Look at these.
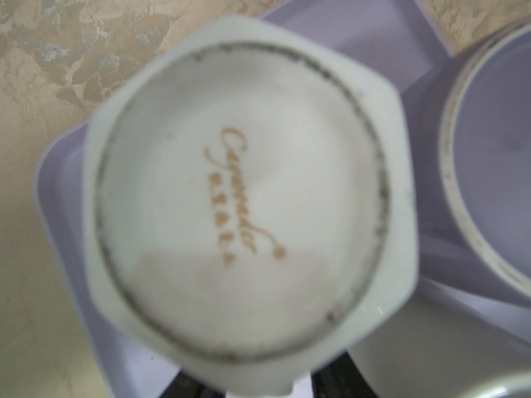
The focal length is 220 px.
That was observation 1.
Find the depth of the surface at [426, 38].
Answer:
0.135 m
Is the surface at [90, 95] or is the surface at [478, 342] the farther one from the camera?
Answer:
The surface at [90, 95]
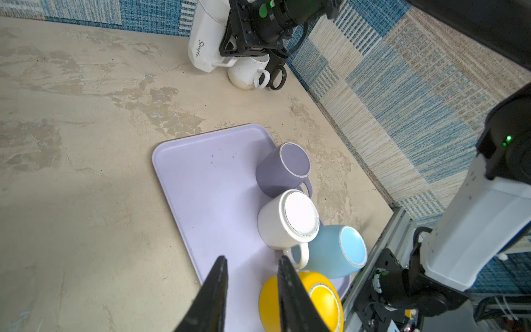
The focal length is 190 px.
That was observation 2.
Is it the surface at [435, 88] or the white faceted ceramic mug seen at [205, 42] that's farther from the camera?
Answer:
The surface at [435, 88]
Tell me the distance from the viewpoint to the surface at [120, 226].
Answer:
0.260 m
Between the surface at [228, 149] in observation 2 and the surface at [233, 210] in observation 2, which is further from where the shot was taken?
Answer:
The surface at [228, 149] in observation 2
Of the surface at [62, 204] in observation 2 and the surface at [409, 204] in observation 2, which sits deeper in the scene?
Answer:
The surface at [409, 204] in observation 2
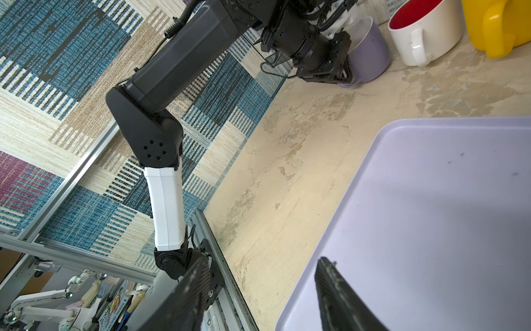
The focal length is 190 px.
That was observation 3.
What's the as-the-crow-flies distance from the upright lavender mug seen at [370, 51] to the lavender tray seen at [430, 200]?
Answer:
0.287 m
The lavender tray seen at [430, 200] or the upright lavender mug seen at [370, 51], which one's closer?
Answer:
The lavender tray
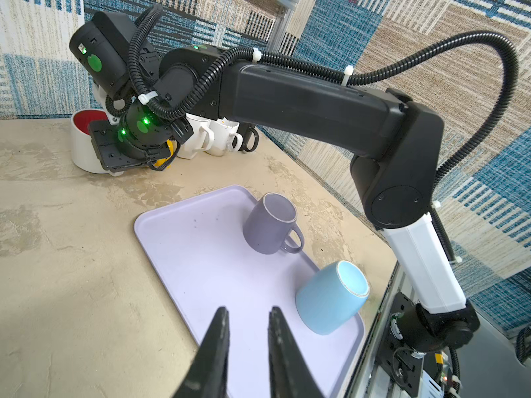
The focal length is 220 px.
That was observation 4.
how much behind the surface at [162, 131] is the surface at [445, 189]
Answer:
0.360 m
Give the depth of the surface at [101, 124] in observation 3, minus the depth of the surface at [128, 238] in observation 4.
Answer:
0.259 m
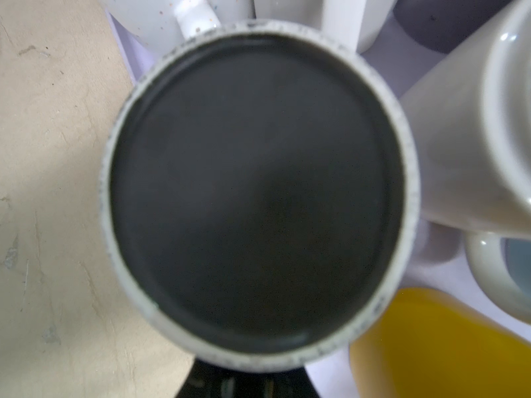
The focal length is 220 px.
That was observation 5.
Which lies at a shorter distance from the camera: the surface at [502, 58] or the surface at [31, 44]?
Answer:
The surface at [502, 58]
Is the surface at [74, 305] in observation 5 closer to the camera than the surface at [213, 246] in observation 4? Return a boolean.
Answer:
True
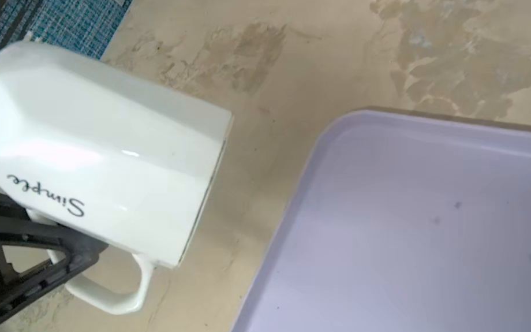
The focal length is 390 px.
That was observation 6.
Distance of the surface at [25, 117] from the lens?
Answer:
0.158 m
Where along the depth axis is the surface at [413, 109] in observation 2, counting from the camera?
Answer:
0.528 m
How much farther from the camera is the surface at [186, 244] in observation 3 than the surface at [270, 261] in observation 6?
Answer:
0.170 m
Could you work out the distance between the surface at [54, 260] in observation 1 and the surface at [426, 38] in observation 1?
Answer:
0.285 m
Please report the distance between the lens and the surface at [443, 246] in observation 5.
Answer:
0.141 m
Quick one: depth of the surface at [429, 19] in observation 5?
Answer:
0.126 m
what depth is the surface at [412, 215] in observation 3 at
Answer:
0.233 m
